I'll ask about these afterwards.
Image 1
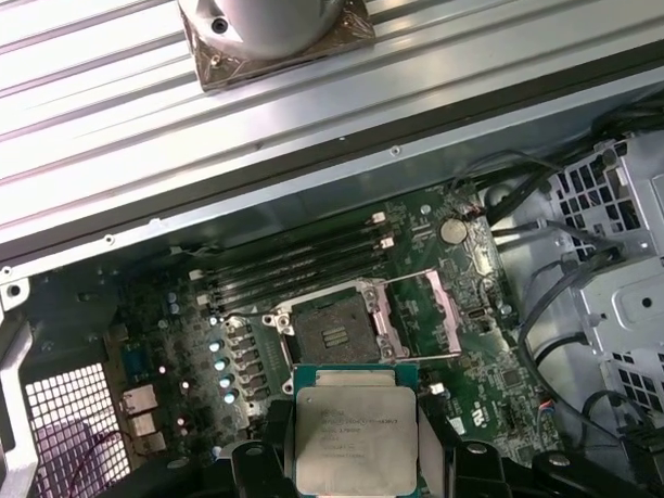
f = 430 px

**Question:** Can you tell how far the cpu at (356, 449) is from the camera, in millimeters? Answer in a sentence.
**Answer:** It's roughly 151 millimeters from the lens.

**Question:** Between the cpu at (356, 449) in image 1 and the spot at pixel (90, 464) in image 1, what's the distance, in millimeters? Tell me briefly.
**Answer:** Just about 198 millimeters.

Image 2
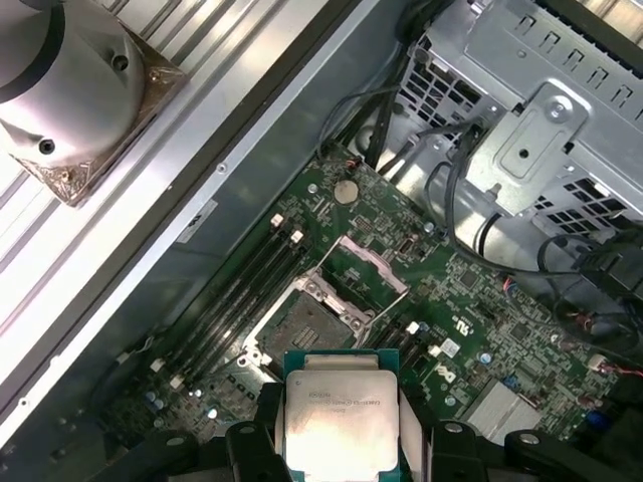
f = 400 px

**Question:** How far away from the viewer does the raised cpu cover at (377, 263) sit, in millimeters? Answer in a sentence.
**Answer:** It's roughly 326 millimeters from the lens.

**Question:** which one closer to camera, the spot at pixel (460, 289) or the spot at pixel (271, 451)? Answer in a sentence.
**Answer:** It looks like the spot at pixel (271, 451) is nearer.

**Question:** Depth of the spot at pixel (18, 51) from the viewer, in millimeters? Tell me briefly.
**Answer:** Somewhere near 252 millimeters.

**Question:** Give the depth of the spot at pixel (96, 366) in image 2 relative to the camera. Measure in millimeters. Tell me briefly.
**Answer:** Around 251 millimeters.

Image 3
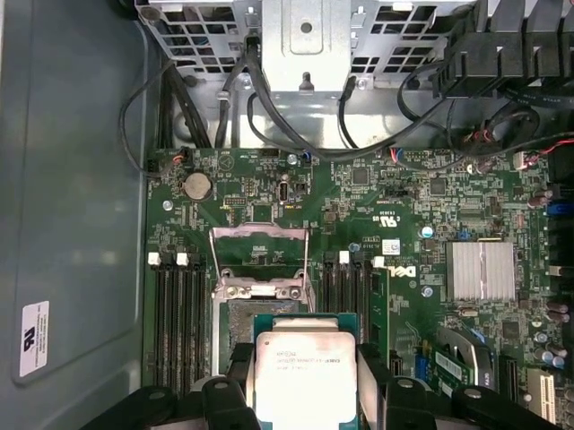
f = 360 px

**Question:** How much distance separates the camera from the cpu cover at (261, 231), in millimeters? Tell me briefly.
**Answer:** Estimated at 267 millimeters.

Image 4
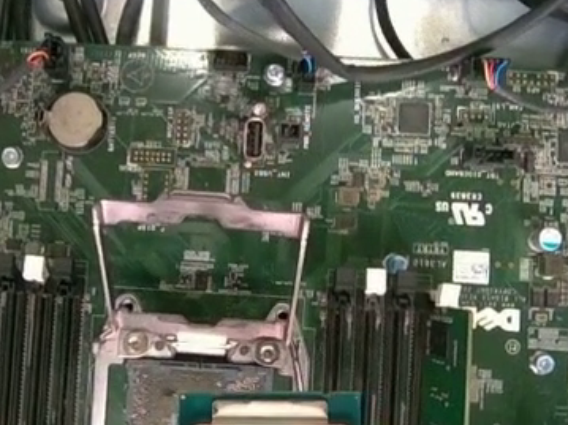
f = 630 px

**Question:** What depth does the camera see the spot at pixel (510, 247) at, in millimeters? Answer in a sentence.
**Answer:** It's roughly 231 millimeters from the lens.

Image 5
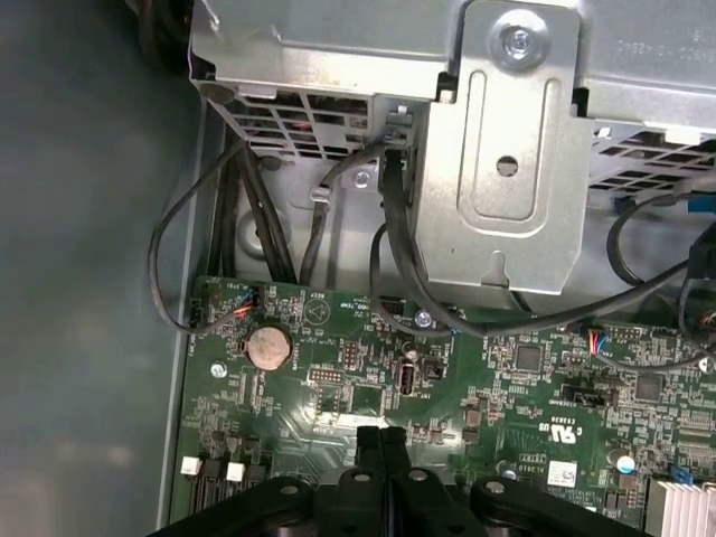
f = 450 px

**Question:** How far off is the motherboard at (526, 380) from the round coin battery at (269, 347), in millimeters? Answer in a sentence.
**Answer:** My estimate is 122 millimeters.

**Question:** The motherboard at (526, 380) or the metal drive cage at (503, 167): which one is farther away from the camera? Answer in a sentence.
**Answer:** That's the motherboard.

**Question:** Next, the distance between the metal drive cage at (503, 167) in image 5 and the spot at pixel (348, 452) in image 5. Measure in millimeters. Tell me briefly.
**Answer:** About 149 millimeters.

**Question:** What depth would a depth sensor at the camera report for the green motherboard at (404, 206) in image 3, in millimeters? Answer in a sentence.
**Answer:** I'd say 267 millimeters.

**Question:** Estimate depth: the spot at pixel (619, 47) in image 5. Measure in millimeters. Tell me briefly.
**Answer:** 128 millimeters.

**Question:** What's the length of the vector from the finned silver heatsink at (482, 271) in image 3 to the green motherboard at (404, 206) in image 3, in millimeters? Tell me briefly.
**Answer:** Looks like 71 millimeters.

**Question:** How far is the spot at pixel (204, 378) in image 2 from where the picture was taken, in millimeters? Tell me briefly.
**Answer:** 321 millimeters.

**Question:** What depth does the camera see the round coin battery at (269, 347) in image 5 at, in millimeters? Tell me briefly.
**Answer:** Maybe 205 millimeters.

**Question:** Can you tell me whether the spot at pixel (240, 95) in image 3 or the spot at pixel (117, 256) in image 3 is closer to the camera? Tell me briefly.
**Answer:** Should be the spot at pixel (117, 256) in image 3.

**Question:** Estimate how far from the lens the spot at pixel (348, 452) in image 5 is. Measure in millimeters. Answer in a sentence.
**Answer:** The spot at pixel (348, 452) in image 5 sits about 210 millimeters away.

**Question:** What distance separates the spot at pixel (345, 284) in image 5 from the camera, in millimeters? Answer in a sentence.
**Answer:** The depth is 225 millimeters.

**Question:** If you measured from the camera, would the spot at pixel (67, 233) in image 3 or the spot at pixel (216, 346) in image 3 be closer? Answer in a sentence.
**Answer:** The spot at pixel (67, 233) in image 3 is nearer the lens.

